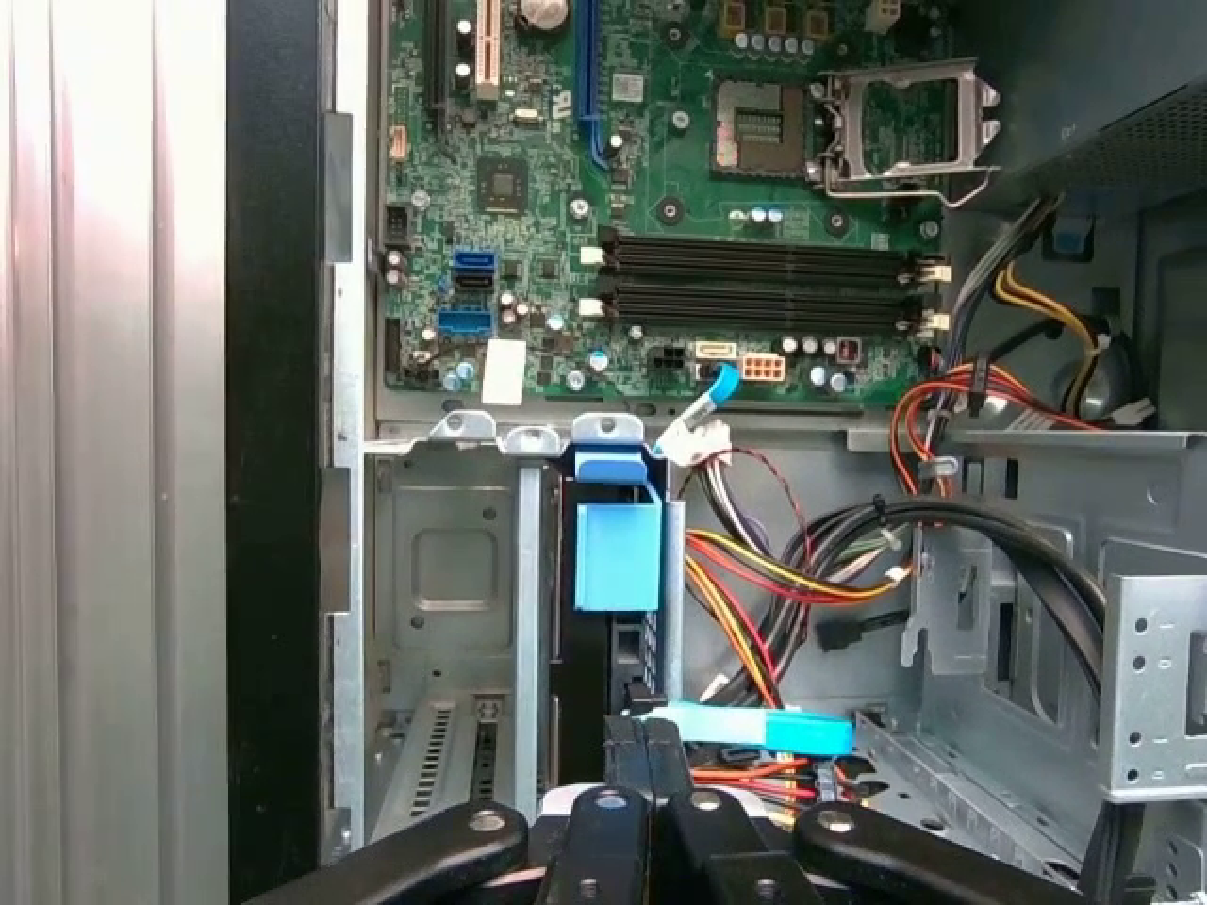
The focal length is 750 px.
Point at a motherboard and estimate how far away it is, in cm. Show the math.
Pixel: (613, 225)
Edges: (384, 197), (938, 204)
Size in the image = √((938 − 384)² + (204 − 197)²) = 554 px
Physical size ≈ 24.4 cm
Depth = focal length × physical size / size in the image = 750 × 24.4 / 554 = 33.0 cm
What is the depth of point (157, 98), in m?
0.313
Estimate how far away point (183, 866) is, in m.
0.330
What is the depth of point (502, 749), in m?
0.276
